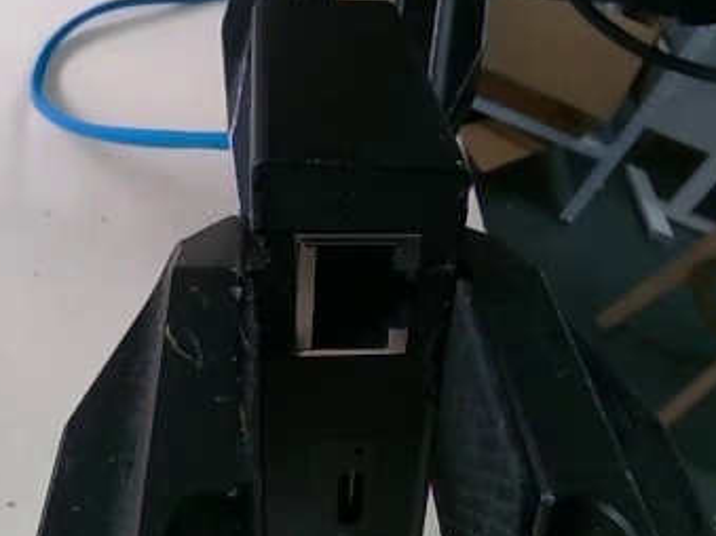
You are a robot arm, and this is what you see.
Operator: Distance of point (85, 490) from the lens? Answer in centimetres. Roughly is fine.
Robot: About 6 centimetres
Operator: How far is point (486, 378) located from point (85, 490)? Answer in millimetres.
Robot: About 33 millimetres
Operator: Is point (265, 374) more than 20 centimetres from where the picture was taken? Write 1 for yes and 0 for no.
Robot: 0
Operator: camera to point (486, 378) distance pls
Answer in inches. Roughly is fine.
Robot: About 3 inches
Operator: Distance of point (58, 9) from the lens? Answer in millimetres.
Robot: About 374 millimetres
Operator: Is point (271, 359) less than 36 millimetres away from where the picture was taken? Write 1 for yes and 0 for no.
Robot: 0
